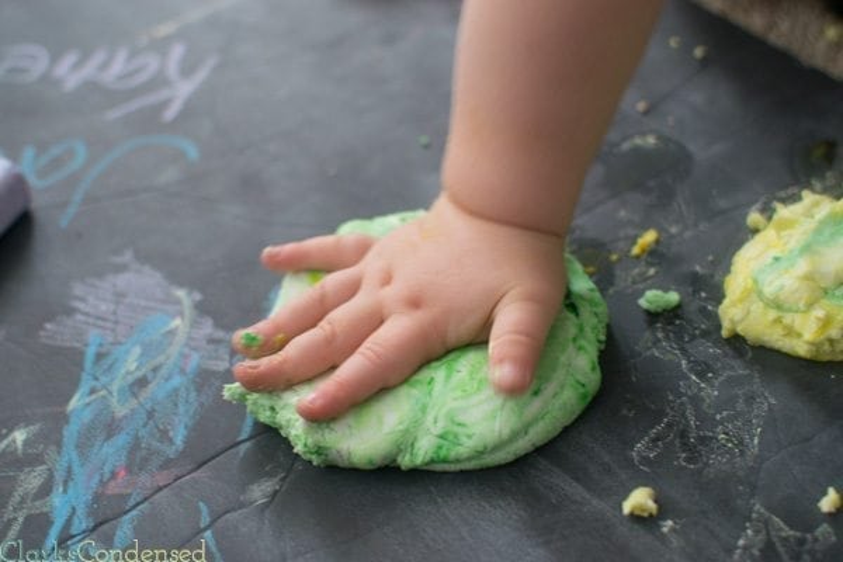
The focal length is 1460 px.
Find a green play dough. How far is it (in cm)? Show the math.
Pixel: (448, 395)
Opposite edges: (226, 398), (597, 364)
Size in the image = sqrt((597 - 226)^2 + (398 - 364)^2) = 373 px
Actual size: about 12.0 cm
Depth = focal length * actual size / size in the image = 1460 * 12.0 / 373 = 47.0 cm
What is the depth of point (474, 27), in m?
0.485
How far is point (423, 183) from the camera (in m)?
0.579
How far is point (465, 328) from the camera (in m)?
0.480
